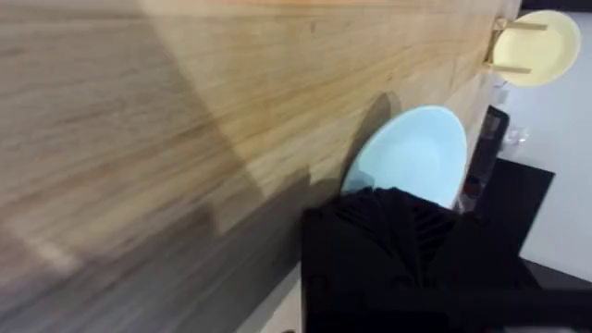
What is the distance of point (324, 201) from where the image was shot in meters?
0.181

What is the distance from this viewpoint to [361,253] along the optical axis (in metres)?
0.140

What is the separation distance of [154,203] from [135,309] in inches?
1.20

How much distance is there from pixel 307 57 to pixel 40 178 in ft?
0.307

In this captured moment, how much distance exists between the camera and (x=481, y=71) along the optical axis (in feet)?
1.905

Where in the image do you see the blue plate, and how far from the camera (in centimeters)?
(413, 152), 20.4 centimeters

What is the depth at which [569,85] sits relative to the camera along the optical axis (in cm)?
201.9

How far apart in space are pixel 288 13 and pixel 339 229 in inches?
3.61

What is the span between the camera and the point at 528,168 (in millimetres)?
2191

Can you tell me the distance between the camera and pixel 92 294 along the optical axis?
80 millimetres

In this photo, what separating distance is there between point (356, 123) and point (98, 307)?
14.4 cm

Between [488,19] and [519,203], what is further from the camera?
[519,203]

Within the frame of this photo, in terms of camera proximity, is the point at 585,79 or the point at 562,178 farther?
the point at 562,178

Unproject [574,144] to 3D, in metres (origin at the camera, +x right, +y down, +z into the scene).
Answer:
(1.724, -0.154, 2.061)

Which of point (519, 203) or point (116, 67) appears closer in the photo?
point (116, 67)

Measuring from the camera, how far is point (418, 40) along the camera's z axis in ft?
0.773

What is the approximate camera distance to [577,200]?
210.3 centimetres

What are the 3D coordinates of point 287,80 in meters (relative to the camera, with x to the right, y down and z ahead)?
(-0.002, -0.032, 0.120)
